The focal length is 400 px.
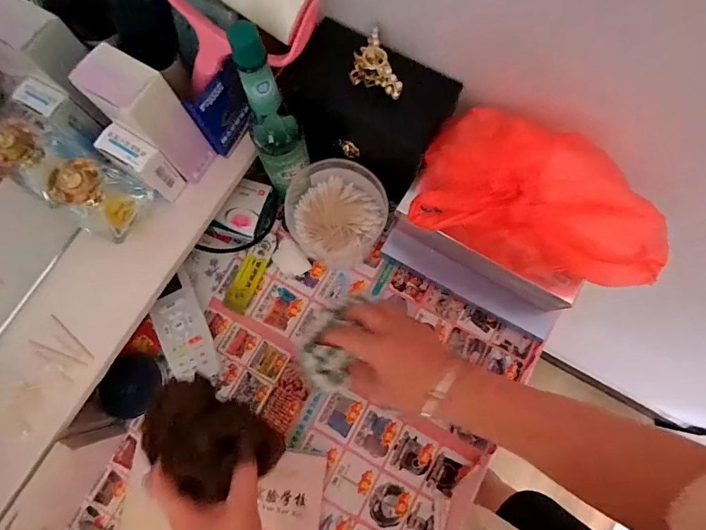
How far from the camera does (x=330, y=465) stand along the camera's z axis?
0.418 metres

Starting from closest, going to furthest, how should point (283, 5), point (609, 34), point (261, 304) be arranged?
point (283, 5) → point (609, 34) → point (261, 304)

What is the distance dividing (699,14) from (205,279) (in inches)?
19.74

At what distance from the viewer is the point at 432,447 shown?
42.2 centimetres

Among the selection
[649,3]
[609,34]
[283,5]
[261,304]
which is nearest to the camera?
[283,5]

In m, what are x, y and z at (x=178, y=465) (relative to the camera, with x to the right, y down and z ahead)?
(-0.130, 0.150, 0.296)

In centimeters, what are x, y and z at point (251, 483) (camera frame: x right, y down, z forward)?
(-7.8, 17.0, 30.8)

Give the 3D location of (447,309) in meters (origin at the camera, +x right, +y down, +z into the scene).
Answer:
(0.109, 0.051, 0.454)

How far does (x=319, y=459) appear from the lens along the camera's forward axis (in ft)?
1.369

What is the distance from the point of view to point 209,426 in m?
0.298

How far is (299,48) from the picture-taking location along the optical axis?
30.3cm

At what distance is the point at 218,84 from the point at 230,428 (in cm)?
27.7

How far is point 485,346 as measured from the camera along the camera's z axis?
1.464 ft

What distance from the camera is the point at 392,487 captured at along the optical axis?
0.417 m

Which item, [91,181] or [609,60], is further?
[609,60]

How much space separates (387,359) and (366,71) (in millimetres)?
254

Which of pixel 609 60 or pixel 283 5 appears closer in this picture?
pixel 283 5

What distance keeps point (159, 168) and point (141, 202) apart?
4.6 centimetres

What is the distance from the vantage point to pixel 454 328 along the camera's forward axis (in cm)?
45.1

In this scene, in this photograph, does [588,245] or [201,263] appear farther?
[201,263]

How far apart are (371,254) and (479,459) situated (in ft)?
0.815

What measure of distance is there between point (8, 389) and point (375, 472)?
1.172 feet

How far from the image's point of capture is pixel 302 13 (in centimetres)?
28.8
